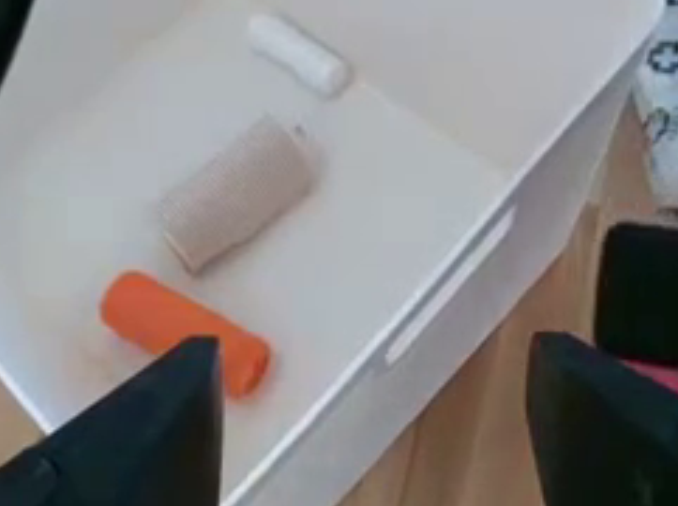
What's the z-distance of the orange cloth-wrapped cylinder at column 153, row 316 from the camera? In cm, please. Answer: 55.2cm, roughly.
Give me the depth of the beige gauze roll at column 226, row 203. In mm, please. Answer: 570mm, roughly.
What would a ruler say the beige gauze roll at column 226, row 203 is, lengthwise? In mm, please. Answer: Estimated 106mm.
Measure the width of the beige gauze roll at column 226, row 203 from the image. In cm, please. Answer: 5.4cm
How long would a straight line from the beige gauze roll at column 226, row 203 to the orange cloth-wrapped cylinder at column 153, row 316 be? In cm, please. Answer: That's roughly 8.3cm.
